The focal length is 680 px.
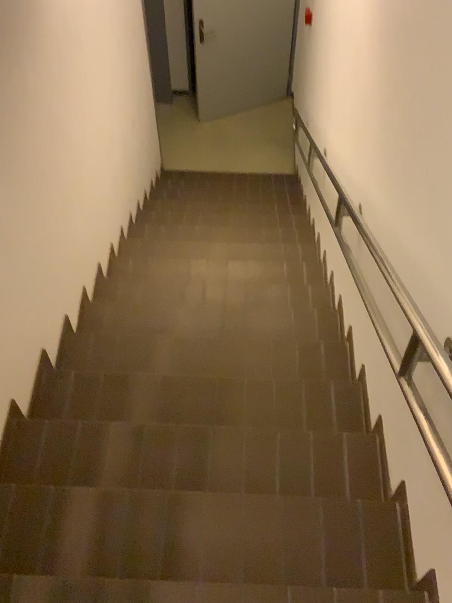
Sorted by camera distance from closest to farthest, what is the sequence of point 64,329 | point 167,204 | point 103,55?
1. point 64,329
2. point 103,55
3. point 167,204

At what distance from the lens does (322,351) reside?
2.84 m

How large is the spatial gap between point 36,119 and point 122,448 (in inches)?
45.2

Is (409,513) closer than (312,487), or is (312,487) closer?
(409,513)

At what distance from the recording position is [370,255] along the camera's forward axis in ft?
7.76

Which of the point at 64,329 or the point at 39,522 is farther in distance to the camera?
the point at 64,329

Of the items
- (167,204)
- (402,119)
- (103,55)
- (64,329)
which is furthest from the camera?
(167,204)

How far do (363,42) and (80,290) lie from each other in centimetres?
162

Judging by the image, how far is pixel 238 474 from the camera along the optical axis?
2088mm

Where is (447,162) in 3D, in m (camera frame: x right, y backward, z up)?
(0.50, -1.51, 0.31)

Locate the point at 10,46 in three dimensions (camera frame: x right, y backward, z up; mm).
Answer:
(-658, -2057, 778)

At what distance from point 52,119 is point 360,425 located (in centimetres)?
158

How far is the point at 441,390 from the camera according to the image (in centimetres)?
158

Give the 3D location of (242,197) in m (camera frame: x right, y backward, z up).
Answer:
(0.12, -4.95, 0.76)

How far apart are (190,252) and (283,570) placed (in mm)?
2343

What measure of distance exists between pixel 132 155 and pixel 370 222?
2185 mm

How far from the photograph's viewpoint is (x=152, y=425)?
2.32m

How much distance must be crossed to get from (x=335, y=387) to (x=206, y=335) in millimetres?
641

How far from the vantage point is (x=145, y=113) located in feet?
15.3

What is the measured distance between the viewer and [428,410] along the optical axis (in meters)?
1.59

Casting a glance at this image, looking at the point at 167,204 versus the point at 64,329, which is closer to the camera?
the point at 64,329

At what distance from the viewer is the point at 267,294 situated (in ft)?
11.1

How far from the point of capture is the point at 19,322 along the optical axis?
2.25 m
